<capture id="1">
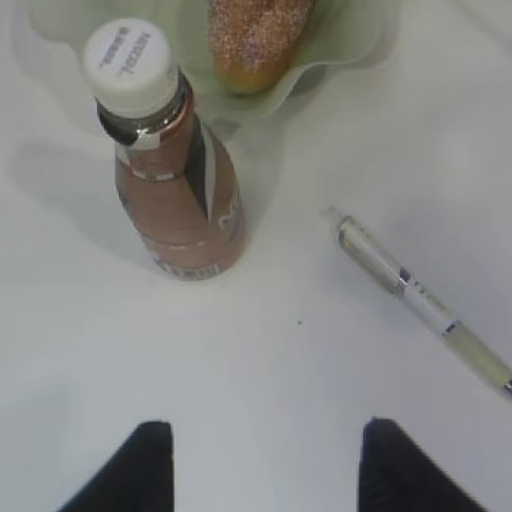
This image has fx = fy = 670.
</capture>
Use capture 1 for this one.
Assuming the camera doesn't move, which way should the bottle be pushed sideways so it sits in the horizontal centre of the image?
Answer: Right
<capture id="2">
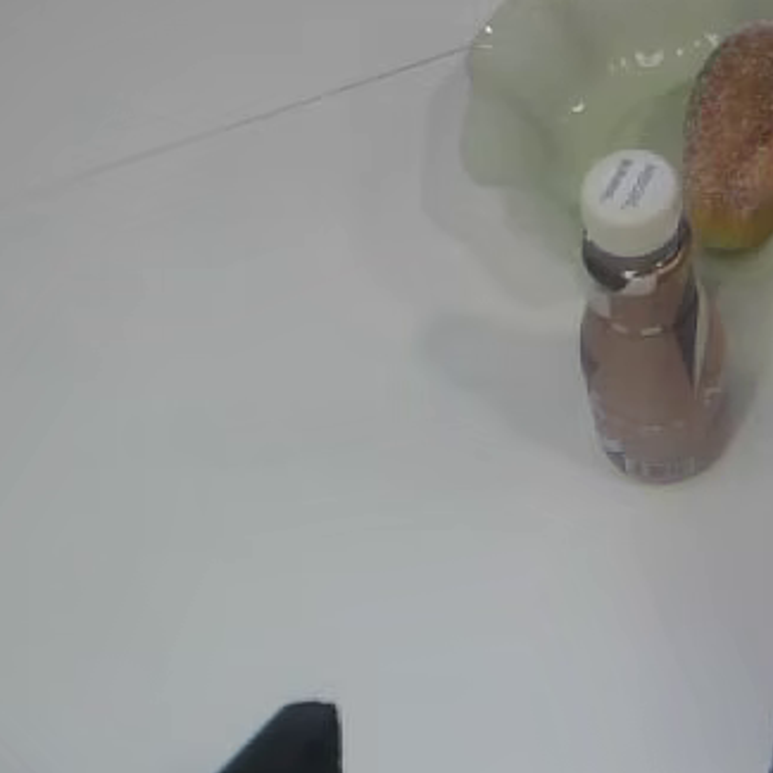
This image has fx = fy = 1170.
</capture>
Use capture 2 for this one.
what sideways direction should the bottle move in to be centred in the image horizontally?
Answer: Left
